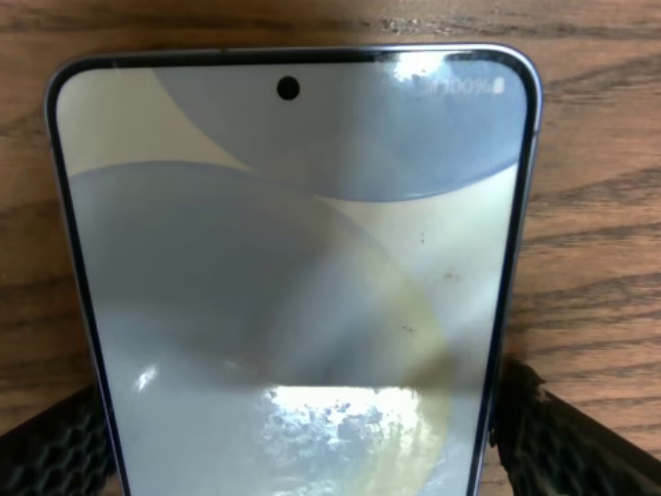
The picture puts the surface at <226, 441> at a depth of 89 mm.
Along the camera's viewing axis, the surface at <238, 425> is 88 mm out.
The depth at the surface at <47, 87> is 69 mm.
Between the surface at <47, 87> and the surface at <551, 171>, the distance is 87 mm.
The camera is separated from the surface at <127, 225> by 73 mm.
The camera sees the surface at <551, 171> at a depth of 83 mm.
